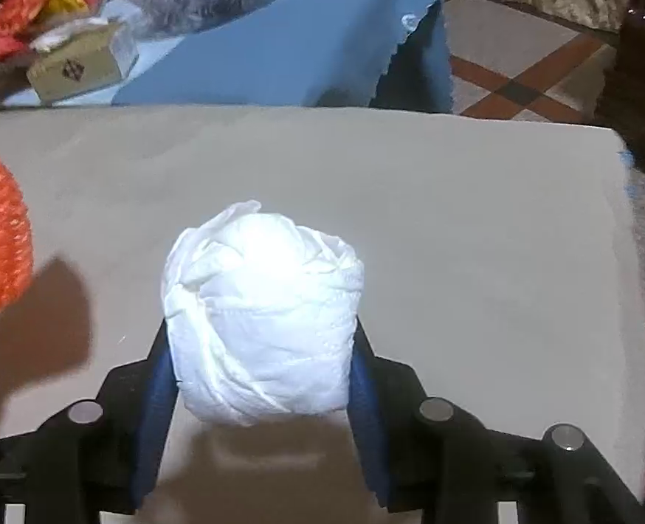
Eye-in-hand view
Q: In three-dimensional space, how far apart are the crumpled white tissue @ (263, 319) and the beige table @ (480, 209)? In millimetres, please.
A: About 194 millimetres
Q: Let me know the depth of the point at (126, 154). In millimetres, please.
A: About 349 millimetres
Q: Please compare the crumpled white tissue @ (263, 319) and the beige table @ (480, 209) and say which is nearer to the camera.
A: The crumpled white tissue
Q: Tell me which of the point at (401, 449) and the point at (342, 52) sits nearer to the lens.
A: The point at (401, 449)
